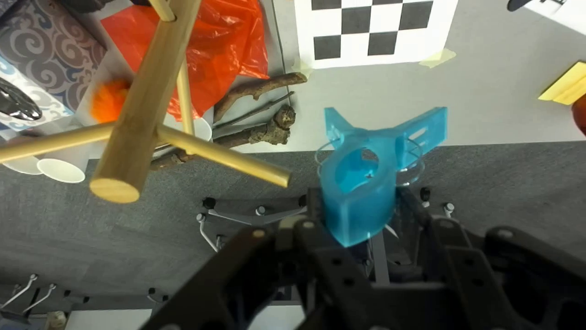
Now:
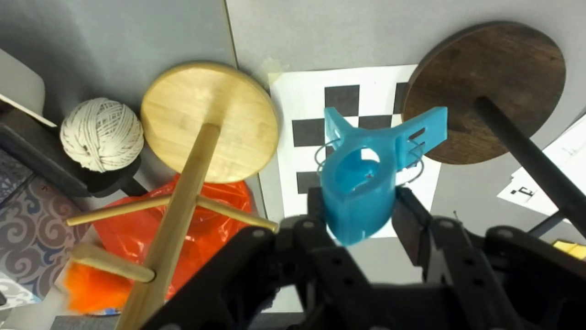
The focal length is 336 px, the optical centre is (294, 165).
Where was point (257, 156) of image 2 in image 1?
out of view
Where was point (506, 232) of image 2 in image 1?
on the gripper
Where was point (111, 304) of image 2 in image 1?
hidden
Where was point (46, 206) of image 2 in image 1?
[56, 23]
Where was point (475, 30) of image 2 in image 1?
out of view
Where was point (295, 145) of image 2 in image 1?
out of view
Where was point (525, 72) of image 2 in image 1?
out of view
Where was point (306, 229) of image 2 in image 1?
on the gripper
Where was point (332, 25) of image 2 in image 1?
out of view
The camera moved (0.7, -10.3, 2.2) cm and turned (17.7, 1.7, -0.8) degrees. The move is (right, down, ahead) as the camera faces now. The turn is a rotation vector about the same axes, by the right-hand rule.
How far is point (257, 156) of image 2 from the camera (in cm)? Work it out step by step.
Same point in image 1: out of view, so can't triangulate
Depth: about 41.7 cm
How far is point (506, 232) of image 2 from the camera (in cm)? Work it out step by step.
Same point in image 1: it moves with the camera, so can't triangulate
Depth: about 11.8 cm
